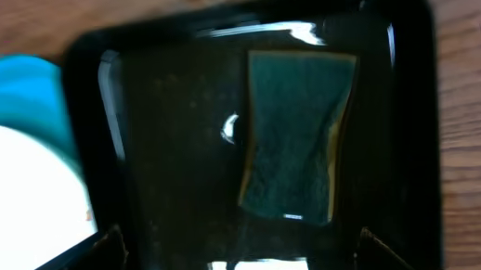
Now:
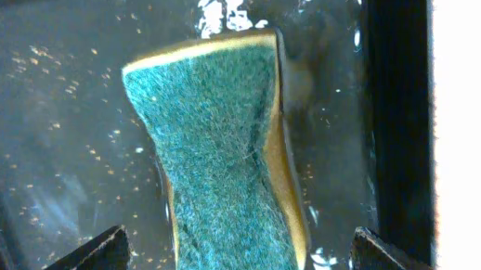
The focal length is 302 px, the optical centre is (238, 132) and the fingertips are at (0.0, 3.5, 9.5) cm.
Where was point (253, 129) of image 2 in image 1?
[326, 114]
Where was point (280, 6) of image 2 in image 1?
[351, 44]
